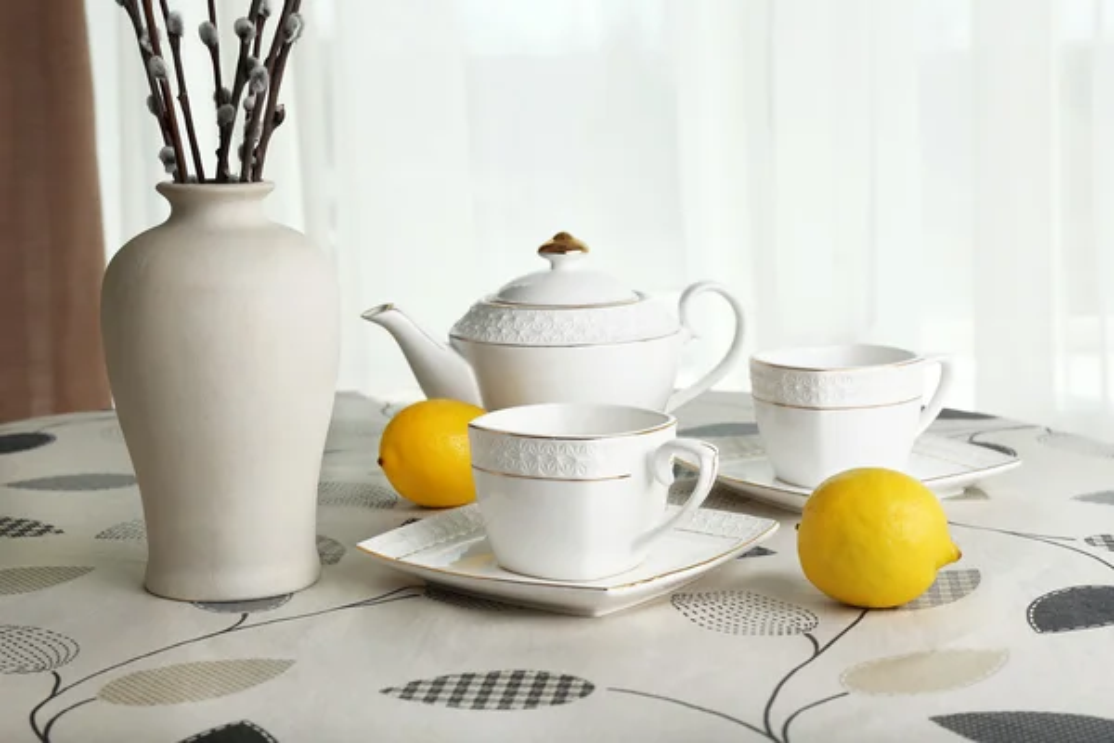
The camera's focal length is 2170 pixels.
The distance separating the yellow lemon @ x=873, y=537 and the white ceramic vase @ x=223, y=391 is roughly 0.311 metres.
The picture puts the white teacup @ x=580, y=485 at a depth of 0.989 metres.
The camera is separated from the white ceramic vase by 1.023 metres.
Comparing the yellow lemon @ x=873, y=537 and the white teapot, the more distant object is the white teapot.
The Euclidean distance from the white teacup @ x=580, y=485 to the square saucer @ x=483, y=574 measures 0.067 metres.
